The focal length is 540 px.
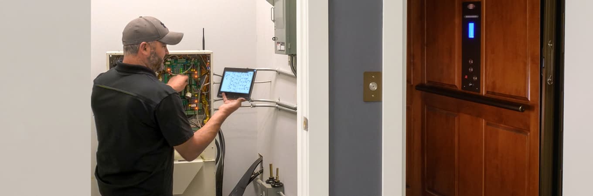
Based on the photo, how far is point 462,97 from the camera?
3559 millimetres

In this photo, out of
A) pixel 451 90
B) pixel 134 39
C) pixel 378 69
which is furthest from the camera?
pixel 451 90

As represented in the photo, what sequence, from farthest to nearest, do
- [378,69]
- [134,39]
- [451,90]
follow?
[451,90]
[134,39]
[378,69]

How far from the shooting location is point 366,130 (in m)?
2.12

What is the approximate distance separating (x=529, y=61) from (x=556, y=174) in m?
0.61

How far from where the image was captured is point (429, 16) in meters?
3.94

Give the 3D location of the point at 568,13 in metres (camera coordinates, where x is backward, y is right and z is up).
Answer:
(-2.31, 1.17, 0.36)

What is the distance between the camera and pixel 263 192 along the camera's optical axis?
452 centimetres

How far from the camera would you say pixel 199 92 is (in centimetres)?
420

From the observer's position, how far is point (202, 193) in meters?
4.15

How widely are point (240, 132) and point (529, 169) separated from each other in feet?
8.84

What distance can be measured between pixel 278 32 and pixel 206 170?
3.97 feet

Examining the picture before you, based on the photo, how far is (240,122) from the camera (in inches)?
194

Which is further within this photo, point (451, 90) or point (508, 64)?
point (451, 90)

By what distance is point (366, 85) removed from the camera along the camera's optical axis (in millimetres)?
2082

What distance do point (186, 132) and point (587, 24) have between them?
5.69 ft

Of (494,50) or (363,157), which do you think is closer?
(363,157)

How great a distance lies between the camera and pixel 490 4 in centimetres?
323

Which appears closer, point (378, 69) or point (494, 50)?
point (378, 69)

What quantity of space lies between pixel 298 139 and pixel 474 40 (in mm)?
1730

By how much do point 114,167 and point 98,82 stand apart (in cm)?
38

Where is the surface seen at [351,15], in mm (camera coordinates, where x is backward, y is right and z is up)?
(-2041, 207, 311)

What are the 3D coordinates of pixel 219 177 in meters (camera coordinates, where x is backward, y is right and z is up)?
(-4.77, -0.68, -0.71)
